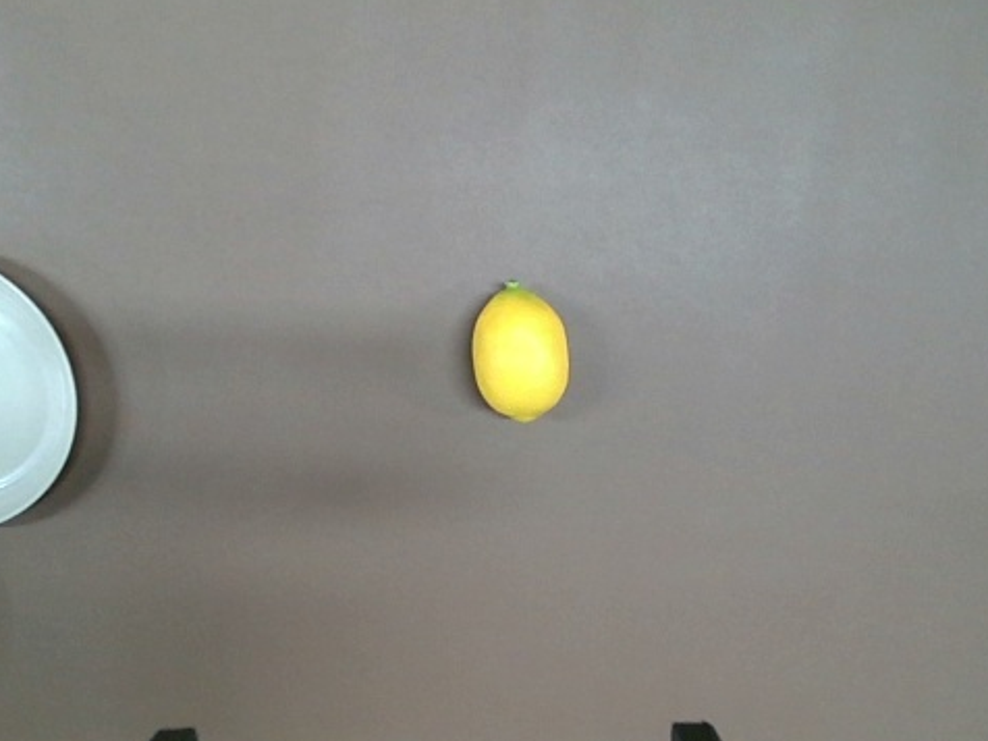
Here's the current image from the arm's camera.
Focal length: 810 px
Give the pixel coordinates of a yellow lemon.
Answer:
(519,353)
